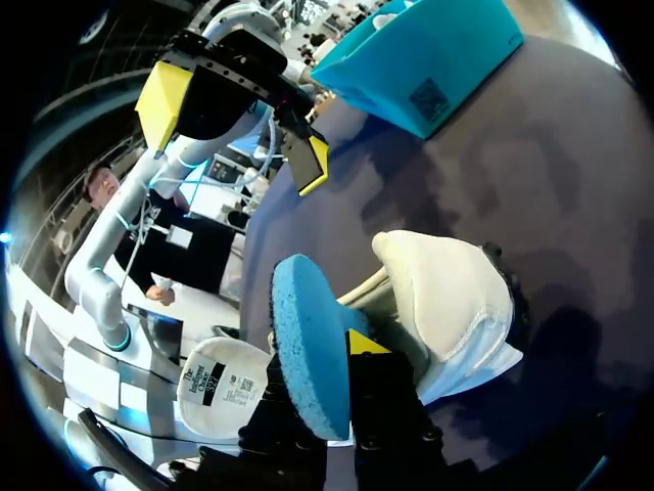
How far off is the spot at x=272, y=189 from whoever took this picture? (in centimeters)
Roughly 78 centimeters
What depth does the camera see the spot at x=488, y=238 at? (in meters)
Roughly 0.14 meters
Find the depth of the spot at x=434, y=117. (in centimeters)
Roughly 21 centimeters
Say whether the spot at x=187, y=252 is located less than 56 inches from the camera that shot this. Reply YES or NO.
YES
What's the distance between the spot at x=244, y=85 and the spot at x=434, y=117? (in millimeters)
Roughly 212 millimeters
